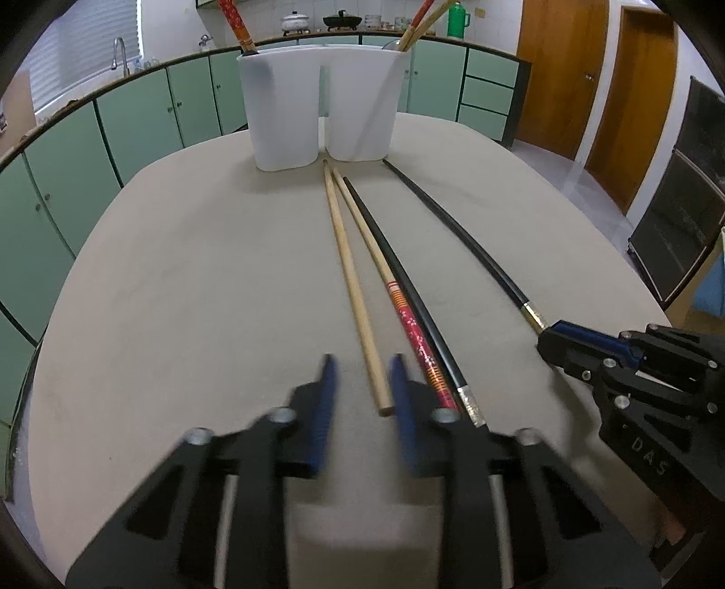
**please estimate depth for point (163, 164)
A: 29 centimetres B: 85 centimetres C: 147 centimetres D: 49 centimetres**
A

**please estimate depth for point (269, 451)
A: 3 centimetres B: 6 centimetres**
B

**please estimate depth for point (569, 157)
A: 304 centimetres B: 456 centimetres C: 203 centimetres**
C

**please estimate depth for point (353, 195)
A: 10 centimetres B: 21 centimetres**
B

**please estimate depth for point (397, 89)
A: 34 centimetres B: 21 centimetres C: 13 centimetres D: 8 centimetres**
B

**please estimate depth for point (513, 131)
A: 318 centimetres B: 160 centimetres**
B

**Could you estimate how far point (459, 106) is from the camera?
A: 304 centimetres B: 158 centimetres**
B

